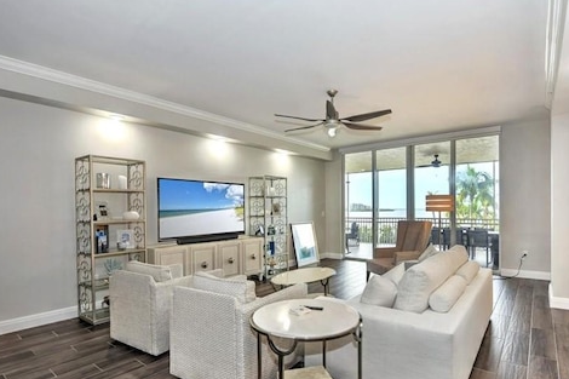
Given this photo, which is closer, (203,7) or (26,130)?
(203,7)

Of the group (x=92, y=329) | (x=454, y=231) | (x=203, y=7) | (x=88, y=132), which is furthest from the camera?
(x=454, y=231)

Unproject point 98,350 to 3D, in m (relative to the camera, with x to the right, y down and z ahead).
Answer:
(-1.70, 1.50, 3.08)

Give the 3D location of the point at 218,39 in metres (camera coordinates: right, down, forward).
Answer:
(-0.54, -1.27, 2.96)

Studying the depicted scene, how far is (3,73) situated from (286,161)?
4.66 meters

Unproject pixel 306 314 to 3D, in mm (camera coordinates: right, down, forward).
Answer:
(138, 735, 1864)

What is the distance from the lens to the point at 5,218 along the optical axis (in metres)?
3.68

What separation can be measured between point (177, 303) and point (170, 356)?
21.4 inches

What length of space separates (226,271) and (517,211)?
5113 mm

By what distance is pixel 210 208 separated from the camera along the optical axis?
5526 mm

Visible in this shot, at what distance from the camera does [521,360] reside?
8.11 ft

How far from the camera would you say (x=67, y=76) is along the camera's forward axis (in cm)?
382

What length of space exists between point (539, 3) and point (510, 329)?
293 centimetres

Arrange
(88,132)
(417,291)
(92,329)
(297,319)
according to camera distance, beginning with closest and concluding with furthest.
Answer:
(297,319)
(417,291)
(92,329)
(88,132)

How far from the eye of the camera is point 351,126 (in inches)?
156

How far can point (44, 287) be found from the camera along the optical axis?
153 inches

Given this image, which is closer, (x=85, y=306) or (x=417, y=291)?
(x=417, y=291)

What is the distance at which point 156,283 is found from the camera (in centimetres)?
293

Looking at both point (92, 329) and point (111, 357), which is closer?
point (111, 357)

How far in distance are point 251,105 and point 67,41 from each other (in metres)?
2.18

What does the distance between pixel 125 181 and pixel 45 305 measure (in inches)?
65.7

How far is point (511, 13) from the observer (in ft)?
7.87

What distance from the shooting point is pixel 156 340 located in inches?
113
